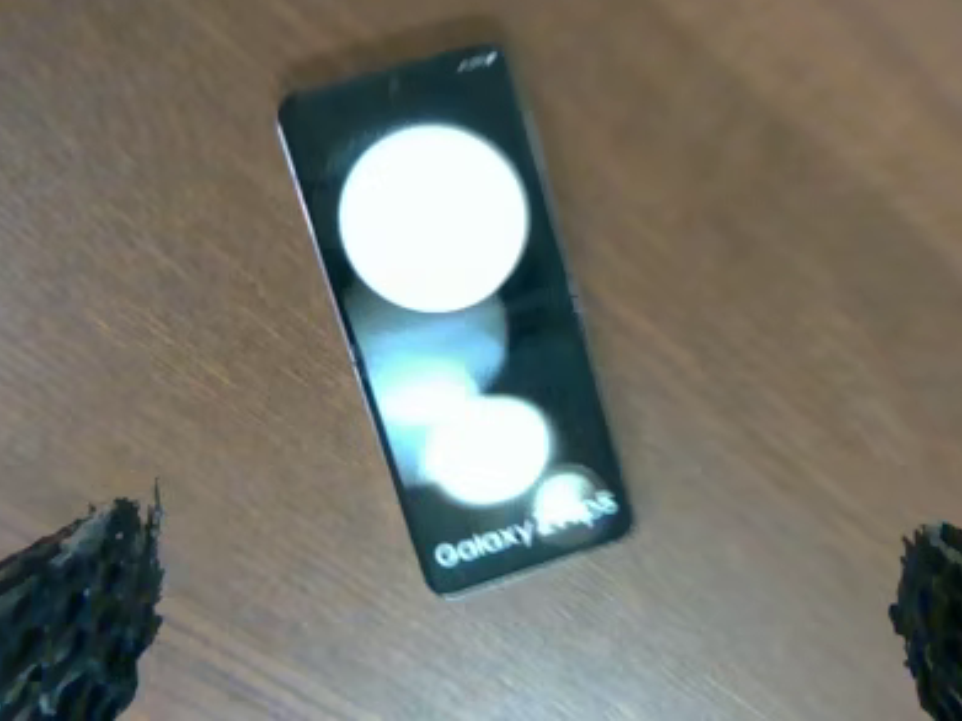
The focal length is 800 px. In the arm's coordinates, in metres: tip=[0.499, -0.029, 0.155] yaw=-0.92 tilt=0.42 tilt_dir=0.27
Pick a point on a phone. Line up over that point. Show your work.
Phone: at (409, 146)
Where the gripper would land: (460, 350)
Error right in the image: about -0.016 m
Error up in the image: about 0.064 m
Image right, in the arm's axes = (cos(yaw), sin(yaw)) = (cos(-0.92), sin(-0.92)) = (0.606, -0.796)
Image up, in the arm's axes = (-sin(yaw), cos(yaw)) = (0.796, 0.606)
Move = error right * image right + error up * image up = -0.016 * (0.606, -0.796) + 0.064 * (0.796, 0.606) = (0.041, 0.052) m
Goal = tip + move = (0.499, -0.029) + (0.041, 0.052) = (0.540, 0.023) m
Length of the move = sqrt(0.041^2 + 0.052^2) = 0.066 m
Lined up before moving (within 0.02 m)? 0.066 >= 0.02, so no
